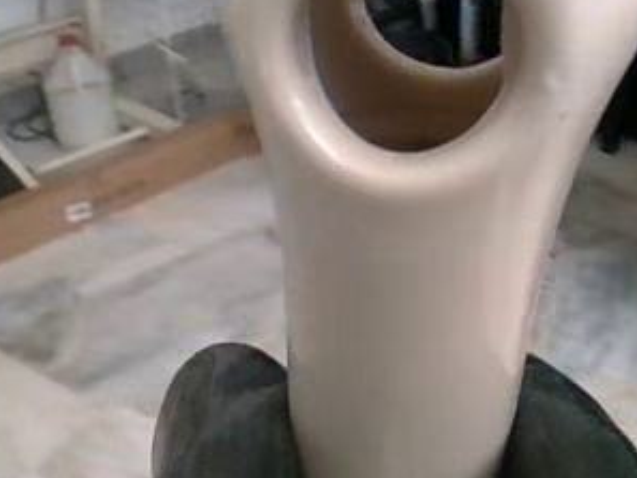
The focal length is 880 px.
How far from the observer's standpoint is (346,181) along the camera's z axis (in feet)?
0.204

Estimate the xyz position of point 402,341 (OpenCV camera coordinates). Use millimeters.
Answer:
(6, 8, 67)

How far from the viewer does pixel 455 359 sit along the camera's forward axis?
6.9cm

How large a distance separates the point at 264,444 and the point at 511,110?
0.113 feet

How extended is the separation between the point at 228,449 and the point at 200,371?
0.024 meters

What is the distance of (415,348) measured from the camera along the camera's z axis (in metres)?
0.067

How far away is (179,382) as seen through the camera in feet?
0.328

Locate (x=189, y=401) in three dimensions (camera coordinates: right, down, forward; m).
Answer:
(-0.013, 0.017, 0.087)

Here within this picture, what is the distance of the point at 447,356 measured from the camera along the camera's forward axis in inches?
2.70

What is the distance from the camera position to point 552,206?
6.9 centimetres

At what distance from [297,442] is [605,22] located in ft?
0.142

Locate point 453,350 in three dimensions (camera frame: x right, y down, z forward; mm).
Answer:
(11, 9, 69)

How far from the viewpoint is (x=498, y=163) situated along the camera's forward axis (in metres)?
0.063

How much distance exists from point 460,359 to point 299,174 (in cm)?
2.0

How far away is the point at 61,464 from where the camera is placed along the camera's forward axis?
1120 millimetres

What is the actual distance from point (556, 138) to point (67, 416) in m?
1.220

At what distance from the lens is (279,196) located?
0.221ft
